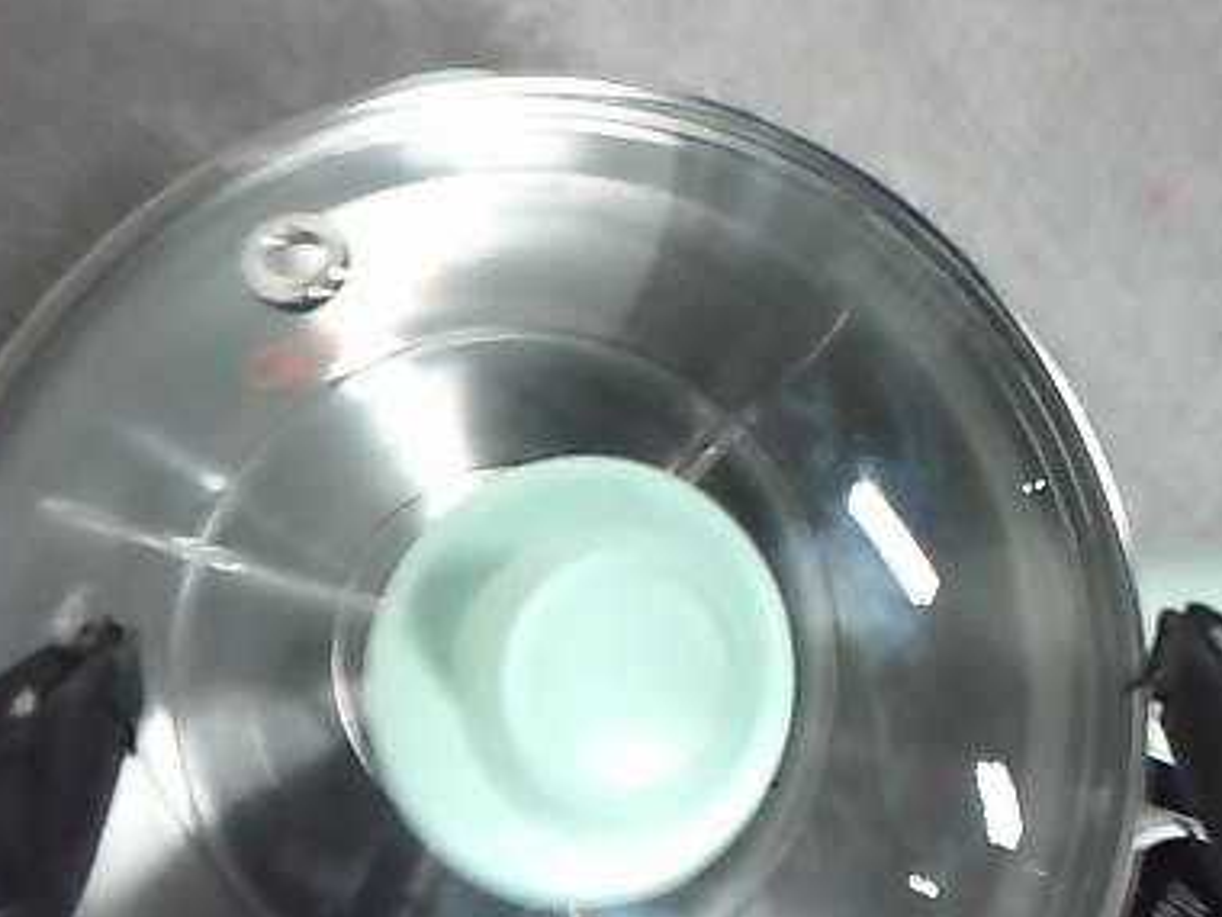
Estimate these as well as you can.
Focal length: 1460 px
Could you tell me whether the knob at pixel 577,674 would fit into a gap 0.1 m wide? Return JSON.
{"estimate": true}
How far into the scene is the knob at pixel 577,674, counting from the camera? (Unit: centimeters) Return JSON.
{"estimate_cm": 14.4}
